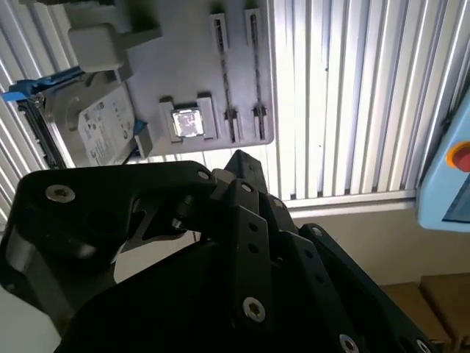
Query: Would denying that the red button at pixel column 460, row 158 is to the left of the square silver processor chip at pixel column 186, row 119 be a mistake?
1. no 2. yes
Result: 1
Query: Someone meant to say 'the right one' of the square silver processor chip at pixel column 186, row 119 and the red button at pixel column 460, row 158, as the camera sees them, but said 'the left one' by mistake. Which did they intend, the square silver processor chip at pixel column 186, row 119 or the red button at pixel column 460, row 158?
1. the square silver processor chip 2. the red button
Result: 2
